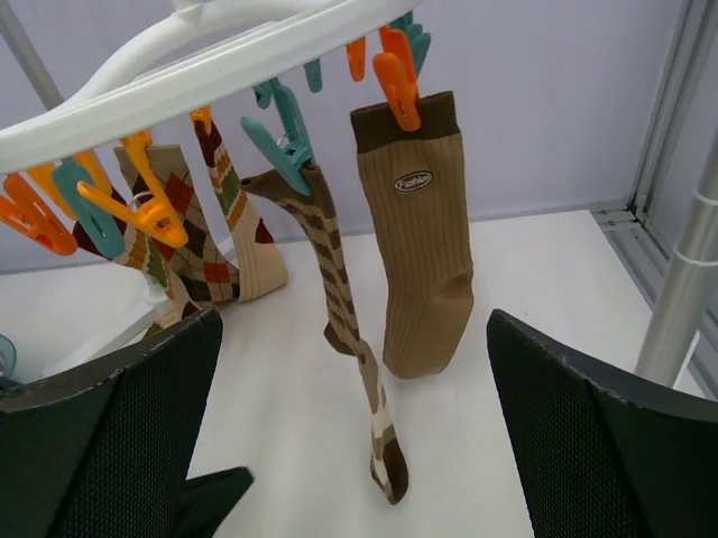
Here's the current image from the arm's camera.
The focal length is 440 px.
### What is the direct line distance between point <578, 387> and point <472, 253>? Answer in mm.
557 millimetres.

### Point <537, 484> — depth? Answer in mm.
109 millimetres.

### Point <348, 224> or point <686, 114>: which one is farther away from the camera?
Point <348, 224>.

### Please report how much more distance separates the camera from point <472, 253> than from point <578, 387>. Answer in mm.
543 millimetres.

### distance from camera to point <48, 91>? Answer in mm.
449 millimetres.

